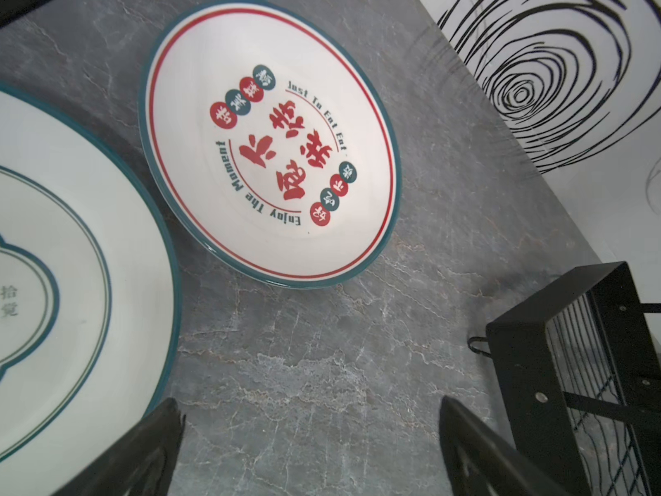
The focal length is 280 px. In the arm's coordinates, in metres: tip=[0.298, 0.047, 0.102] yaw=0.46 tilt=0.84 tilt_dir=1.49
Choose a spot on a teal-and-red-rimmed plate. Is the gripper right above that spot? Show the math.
Teal-and-red-rimmed plate: at (268, 135)
Where the gripper would land: (236, 365)
Gap right in the image ~ 0.014 m
Gap up in the image ~ 0.154 m
Image right, in the arm's axes = (cos(yaw), sin(yaw)) = (cos(0.46), sin(0.46)) = (0.896, 0.444)
Image up, in the arm's axes = (-sin(yaw), cos(yaw)) = (-0.444, 0.896)
Move = gap right * image right + gap up * image up = 0.014 * (0.896, 0.444) + 0.154 * (-0.444, 0.896) = (-0.056, 0.144) m
Target = tip + move = (0.298, 0.047) + (-0.056, 0.144) = (0.242, 0.191) m
Length of the move = sqrt((-0.056)**2 + 0.144**2) = 0.155 m
Lined up (within 0.02 m)? 0.155 >= 0.02, so no
